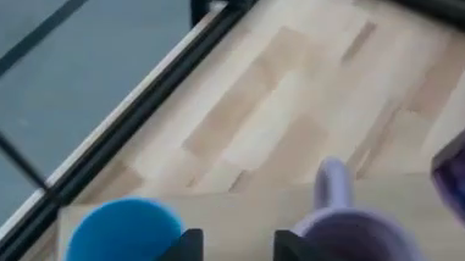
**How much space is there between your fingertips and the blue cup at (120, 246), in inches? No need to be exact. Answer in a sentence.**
The blue cup at (120, 246) is located 8 inches from the end effector's fingertips.

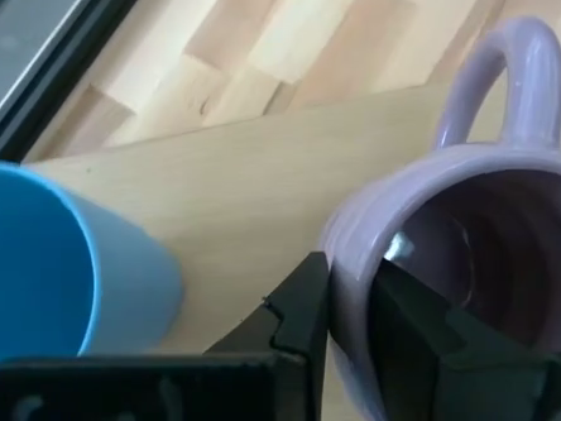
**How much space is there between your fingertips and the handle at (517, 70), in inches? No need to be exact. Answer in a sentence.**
The handle at (517, 70) is located 3 inches from the end effector's fingertips.

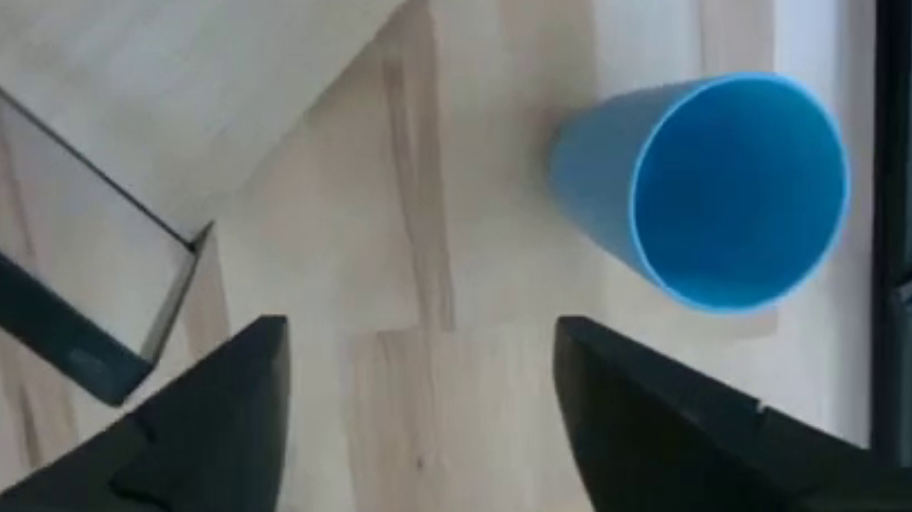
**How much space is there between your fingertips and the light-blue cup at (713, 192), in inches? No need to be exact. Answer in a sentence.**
The light-blue cup at (713, 192) is located 9 inches from the end effector's fingertips.

